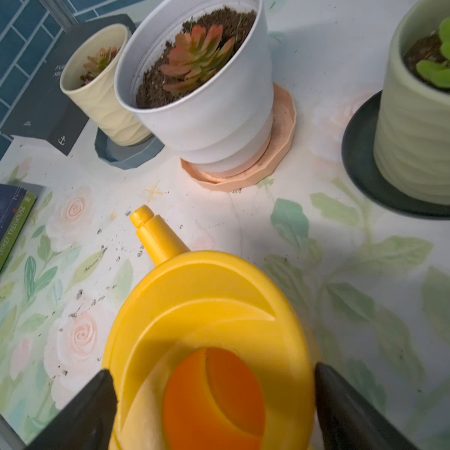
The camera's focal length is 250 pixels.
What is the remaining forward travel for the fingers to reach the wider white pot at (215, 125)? Approx. 146 millimetres
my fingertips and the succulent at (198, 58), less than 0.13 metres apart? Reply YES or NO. NO
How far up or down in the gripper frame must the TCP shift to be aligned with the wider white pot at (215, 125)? 70 millimetres up
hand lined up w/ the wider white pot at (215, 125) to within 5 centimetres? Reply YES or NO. NO
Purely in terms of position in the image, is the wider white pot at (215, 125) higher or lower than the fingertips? Higher
